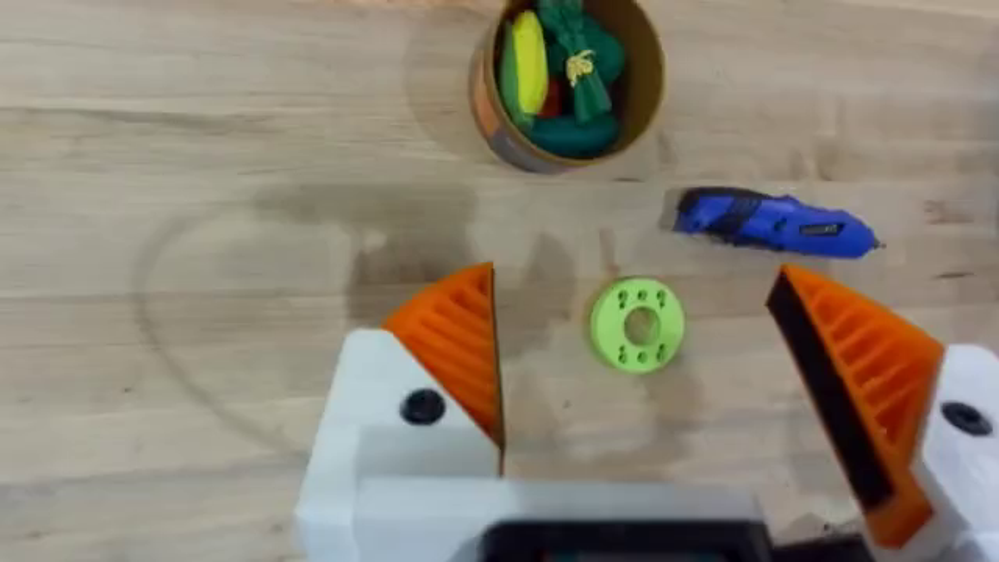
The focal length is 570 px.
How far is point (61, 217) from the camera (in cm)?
42.3
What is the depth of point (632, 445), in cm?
55.2
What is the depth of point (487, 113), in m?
0.443
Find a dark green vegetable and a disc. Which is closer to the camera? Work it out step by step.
Dark green vegetable: pixel (586, 81), depth ≈ 42.3 cm
Disc: pixel (639, 325), depth ≈ 54.0 cm
Comparison: 42.3 < 54.0
Closer to the camera: dark green vegetable
